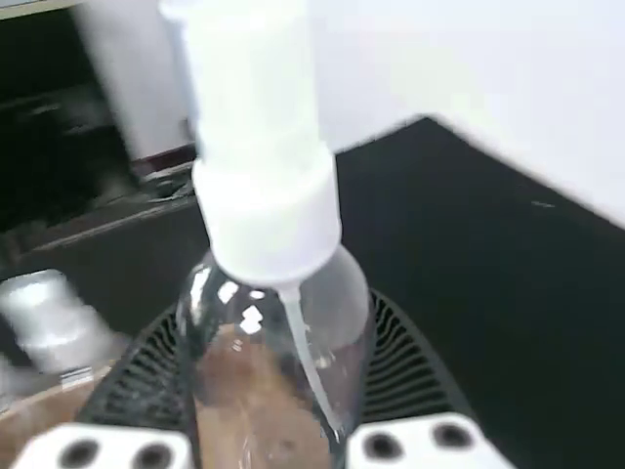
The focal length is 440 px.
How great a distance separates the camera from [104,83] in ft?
4.111

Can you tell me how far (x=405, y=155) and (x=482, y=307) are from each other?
19.9 centimetres

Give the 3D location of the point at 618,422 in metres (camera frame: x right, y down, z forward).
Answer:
(0.186, 0.115, 0.263)

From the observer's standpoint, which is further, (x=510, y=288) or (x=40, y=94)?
(x=40, y=94)

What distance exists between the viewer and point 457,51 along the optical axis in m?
0.472

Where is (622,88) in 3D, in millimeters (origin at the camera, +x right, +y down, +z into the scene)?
(259, -116, 363)

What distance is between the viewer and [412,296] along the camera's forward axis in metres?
0.337

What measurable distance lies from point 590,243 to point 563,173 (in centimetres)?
9.9

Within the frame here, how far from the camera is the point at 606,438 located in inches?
10.12

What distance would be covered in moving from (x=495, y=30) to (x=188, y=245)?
1.168 feet

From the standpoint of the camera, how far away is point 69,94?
1240 millimetres

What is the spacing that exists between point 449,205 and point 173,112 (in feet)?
3.685

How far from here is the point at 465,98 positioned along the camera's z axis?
49.2 cm

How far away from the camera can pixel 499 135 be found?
1.573 feet

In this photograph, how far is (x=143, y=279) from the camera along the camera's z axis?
390 mm

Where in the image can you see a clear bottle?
(269,327)

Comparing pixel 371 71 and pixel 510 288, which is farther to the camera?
pixel 371 71

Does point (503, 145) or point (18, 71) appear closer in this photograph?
point (503, 145)
